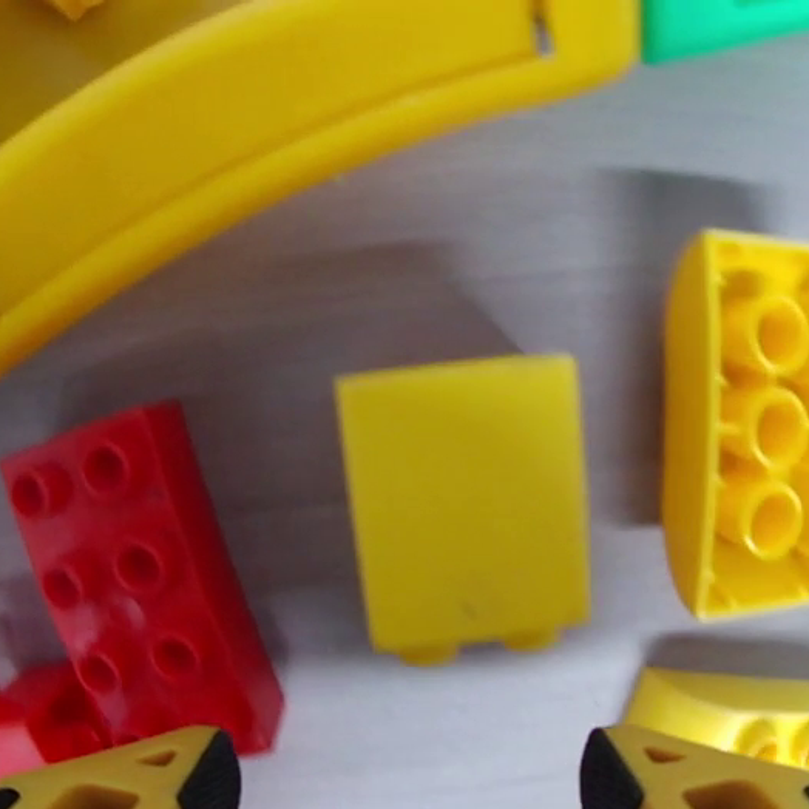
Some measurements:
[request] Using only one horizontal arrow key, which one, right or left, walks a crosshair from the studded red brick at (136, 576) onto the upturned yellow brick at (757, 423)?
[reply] Right
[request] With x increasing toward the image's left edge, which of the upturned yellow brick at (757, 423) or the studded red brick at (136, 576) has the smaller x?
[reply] The upturned yellow brick
